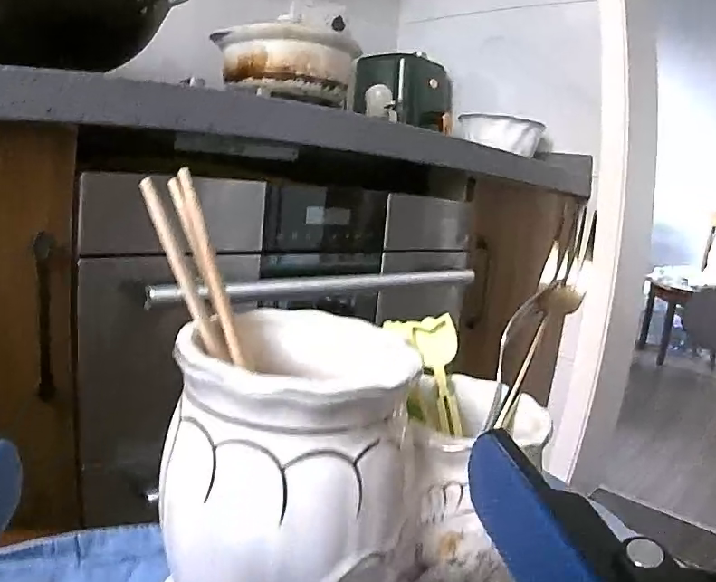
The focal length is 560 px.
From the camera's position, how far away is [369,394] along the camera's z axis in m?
0.160

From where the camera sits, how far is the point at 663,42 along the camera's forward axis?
3055 mm

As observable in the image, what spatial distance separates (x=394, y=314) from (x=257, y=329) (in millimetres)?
552

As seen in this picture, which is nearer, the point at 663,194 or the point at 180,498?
the point at 180,498

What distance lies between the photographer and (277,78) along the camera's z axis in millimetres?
840

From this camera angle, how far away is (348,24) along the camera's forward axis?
1.338m

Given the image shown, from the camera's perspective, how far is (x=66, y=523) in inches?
18.69

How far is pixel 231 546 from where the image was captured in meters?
0.159

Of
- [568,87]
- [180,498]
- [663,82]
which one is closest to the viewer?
[180,498]

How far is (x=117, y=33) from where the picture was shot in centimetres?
59.8

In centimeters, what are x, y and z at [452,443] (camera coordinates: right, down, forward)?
(3.8, 5.8, 20.9)

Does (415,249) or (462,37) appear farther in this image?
(462,37)

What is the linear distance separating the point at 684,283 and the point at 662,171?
0.768 meters

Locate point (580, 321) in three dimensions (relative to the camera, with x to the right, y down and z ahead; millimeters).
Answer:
(501, 67, 1175)

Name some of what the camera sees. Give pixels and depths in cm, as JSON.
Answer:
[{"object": "pot", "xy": [286, 54], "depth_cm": 83.3}, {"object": "black wok", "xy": [57, 9], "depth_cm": 52.1}, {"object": "steel oven", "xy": [300, 271], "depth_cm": 63.2}, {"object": "white ceramic double holder", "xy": [291, 507], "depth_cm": 15.7}]

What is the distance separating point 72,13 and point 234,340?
557mm

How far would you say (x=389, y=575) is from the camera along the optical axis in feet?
0.603

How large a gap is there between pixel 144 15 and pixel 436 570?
67.1cm
